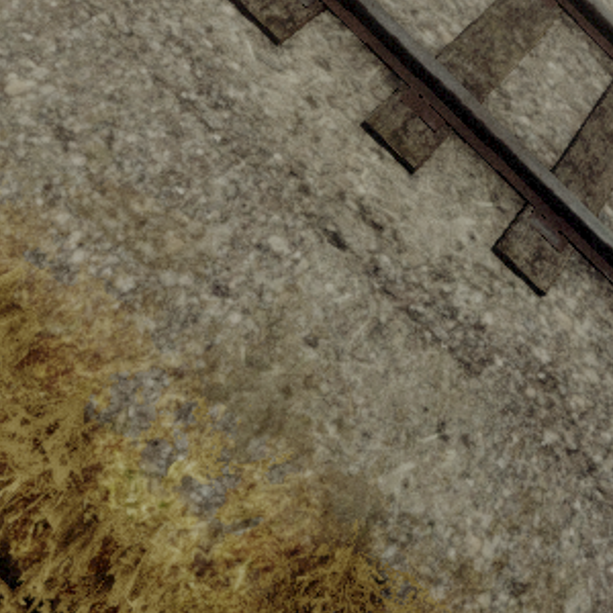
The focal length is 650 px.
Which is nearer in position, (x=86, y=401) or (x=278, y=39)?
(x=86, y=401)

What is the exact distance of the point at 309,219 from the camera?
3377 mm

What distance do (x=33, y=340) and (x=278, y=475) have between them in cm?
120

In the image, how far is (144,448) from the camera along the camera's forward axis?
3169 mm

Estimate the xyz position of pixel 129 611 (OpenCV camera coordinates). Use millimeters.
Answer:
(-728, 1301, 3245)

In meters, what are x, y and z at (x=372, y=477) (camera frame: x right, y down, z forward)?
(0.33, 0.77, 3.16)

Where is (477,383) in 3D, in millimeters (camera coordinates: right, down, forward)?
(912, 394, 3427)

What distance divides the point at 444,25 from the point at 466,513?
2814mm

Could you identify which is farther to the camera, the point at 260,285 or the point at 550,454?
the point at 550,454

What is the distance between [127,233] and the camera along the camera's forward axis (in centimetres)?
311

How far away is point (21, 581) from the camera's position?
3203 mm

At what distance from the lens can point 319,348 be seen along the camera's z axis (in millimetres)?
3223

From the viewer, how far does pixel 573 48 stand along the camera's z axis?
4.14 meters

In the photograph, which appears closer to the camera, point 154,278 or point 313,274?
point 154,278

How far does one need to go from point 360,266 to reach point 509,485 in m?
1.34

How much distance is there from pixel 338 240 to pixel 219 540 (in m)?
1.48

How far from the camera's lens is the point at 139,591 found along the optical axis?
3165 mm

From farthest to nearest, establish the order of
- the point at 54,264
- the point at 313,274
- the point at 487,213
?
the point at 487,213 > the point at 313,274 > the point at 54,264

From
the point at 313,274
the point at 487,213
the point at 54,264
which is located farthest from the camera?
the point at 487,213

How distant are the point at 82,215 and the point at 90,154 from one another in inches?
11.8

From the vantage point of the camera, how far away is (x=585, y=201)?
3717 mm

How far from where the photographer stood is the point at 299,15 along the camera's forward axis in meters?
3.44

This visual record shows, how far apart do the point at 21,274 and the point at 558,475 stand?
277cm
